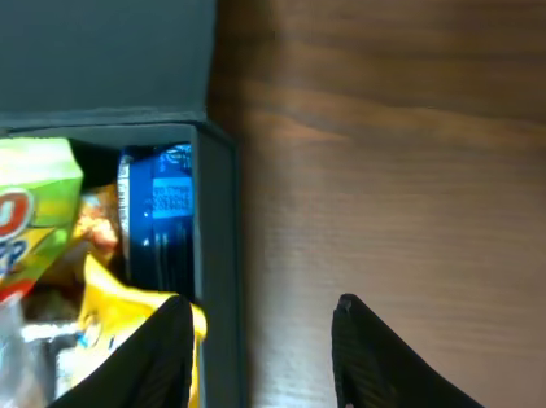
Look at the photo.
Q: What lateral correction lines the TCP up with the lid, in mm?
A: Should be 100 mm left.
Q: By how much, and which way, is the blue snack packet off to the side of the gripper, in mm?
A: 45 mm left or so.
Q: Does the TCP fall short of the lid after 200 mm along its heading? Answer yes or no.
A: No.
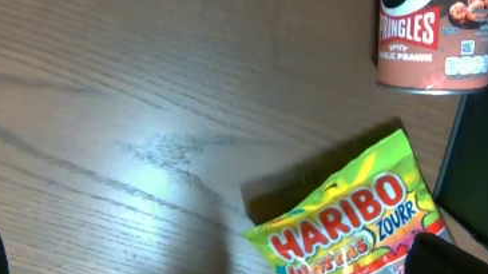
Q: What lateral correction lines the TCP up with the Haribo bag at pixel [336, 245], in mm?
A: Should be 102 mm right.
Q: Does the TCP fall short of the Haribo bag after 400 mm along its heading? Answer yes or no.
A: No.
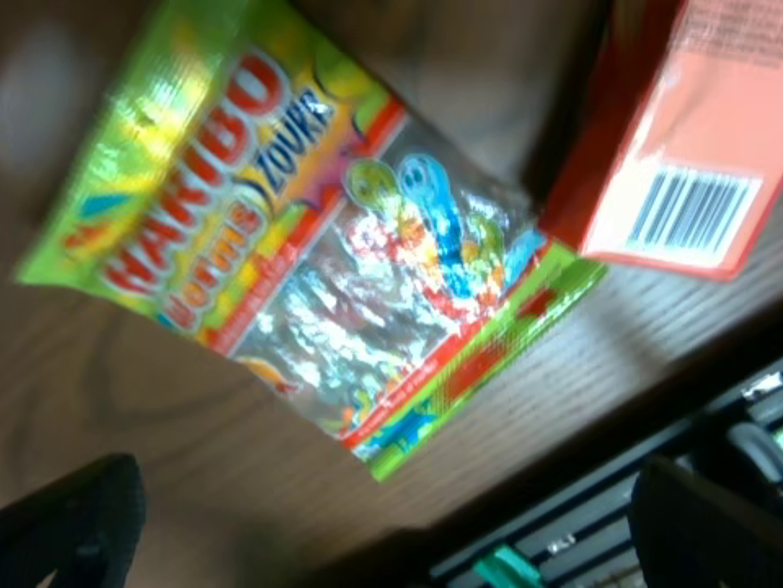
Q: What lateral correction lines the TCP up with the small red carton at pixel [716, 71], in mm?
A: Should be 92 mm right.
Q: Does the TCP fall short of the Haribo bag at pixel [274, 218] after 63 mm along its heading? Answer yes or no.
A: Yes.
